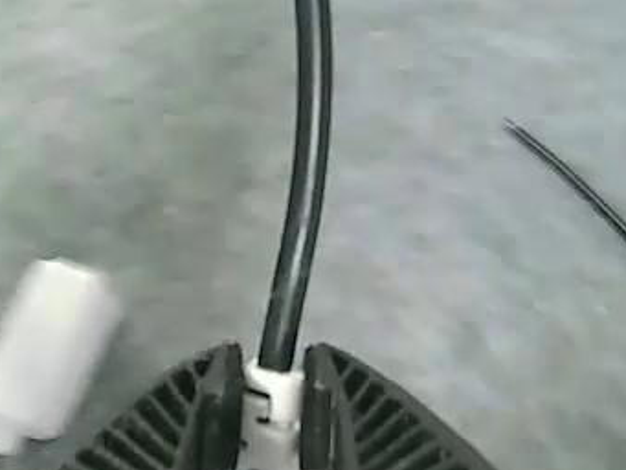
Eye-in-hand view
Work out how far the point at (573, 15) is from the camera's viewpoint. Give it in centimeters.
Its depth is about 32.7 centimeters.
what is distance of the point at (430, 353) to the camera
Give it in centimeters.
Estimated at 27.0 centimeters.
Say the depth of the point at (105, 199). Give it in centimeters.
29.1 centimeters from the camera.
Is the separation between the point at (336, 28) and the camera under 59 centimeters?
Yes
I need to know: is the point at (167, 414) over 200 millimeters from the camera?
No
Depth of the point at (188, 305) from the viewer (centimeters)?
Looks like 27.7 centimeters.
